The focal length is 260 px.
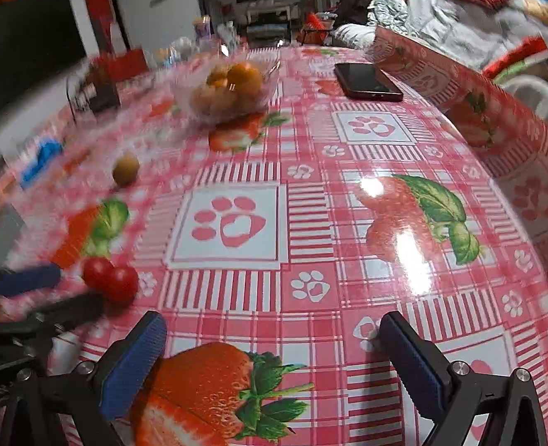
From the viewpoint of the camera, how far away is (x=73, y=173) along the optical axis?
0.823 feet

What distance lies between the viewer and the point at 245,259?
0.143m

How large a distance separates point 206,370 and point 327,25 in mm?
2648

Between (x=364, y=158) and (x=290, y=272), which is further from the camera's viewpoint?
(x=364, y=158)

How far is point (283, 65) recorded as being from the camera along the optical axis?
0.414 meters

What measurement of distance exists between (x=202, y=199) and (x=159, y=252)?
1.98 inches

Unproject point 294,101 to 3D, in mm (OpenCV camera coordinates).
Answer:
(24, -147, 285)

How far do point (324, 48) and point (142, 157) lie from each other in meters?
0.511

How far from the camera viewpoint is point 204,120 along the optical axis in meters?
0.262

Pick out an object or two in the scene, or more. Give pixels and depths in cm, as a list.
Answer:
- tomatoes (111,278): 11.6 cm

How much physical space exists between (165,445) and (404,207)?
0.195m

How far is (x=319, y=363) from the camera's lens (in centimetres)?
10.1

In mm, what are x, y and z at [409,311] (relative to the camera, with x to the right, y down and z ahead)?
(69, 44, 112)

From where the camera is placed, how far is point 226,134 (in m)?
0.243

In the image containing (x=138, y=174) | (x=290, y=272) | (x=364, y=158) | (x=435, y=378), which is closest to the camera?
(x=435, y=378)

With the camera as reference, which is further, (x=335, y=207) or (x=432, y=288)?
(x=335, y=207)

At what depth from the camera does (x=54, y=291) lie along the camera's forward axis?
0.137 meters

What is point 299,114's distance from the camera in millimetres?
258
